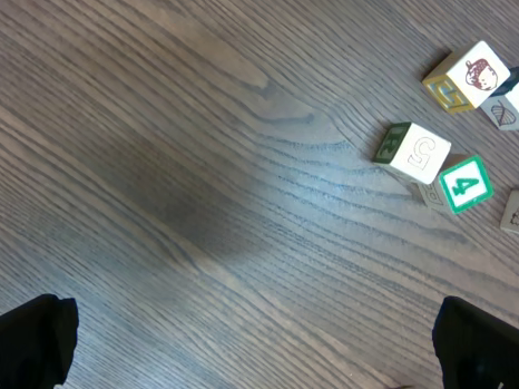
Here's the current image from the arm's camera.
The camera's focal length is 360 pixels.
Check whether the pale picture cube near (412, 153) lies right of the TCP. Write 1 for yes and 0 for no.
1
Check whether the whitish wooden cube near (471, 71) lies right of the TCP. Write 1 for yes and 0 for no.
1
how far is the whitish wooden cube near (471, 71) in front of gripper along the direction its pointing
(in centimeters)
approx. 16.1 cm
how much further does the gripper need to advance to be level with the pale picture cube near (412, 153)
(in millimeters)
approx. 142 mm
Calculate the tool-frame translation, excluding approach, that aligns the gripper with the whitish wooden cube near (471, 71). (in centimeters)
14.3 cm right / 4.0 cm up
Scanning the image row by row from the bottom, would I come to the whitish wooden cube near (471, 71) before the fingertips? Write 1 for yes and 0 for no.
0
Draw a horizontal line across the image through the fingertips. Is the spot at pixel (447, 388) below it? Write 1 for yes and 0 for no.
1
